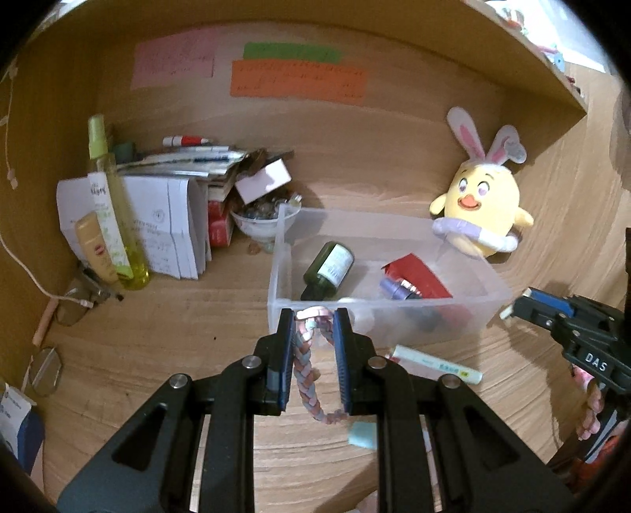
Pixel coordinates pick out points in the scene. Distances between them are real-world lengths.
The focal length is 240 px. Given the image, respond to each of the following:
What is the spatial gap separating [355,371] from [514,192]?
0.42 m

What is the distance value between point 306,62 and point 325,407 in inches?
16.90

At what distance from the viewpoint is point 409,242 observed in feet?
1.12

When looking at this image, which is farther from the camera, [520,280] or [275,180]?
[520,280]

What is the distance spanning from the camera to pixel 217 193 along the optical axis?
27.8 centimetres

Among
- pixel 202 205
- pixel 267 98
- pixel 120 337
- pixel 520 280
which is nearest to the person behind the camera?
pixel 120 337

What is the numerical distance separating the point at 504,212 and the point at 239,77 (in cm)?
46.9

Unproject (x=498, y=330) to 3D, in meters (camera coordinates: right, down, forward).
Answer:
(0.252, 0.104, 0.251)

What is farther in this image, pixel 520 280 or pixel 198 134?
pixel 520 280

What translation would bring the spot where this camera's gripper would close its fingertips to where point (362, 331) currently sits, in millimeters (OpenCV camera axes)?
(42, 33, 74)

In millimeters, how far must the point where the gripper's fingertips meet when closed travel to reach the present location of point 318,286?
122

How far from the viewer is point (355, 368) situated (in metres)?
0.08

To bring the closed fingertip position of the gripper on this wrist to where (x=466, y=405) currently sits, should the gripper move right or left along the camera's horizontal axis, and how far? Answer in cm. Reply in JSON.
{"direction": "right", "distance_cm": 4.4}

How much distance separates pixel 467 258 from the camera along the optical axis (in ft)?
0.93

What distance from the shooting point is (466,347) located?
0.23 m

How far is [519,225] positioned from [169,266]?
53.3 cm

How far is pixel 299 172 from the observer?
38.6 centimetres

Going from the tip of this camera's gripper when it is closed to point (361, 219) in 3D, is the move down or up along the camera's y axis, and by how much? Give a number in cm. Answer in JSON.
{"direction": "up", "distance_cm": 8.0}

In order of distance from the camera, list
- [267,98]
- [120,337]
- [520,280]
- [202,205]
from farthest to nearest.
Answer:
[520,280] → [267,98] → [202,205] → [120,337]

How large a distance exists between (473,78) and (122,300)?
2.229 ft

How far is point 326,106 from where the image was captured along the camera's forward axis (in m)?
0.33

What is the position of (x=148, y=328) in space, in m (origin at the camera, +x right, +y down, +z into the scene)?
(-0.183, 0.081, 0.210)

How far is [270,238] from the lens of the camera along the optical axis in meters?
0.34

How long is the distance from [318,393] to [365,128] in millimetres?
379

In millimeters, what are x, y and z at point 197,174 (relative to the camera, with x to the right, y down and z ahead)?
(-126, -86, 227)

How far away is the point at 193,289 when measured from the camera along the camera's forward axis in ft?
0.88
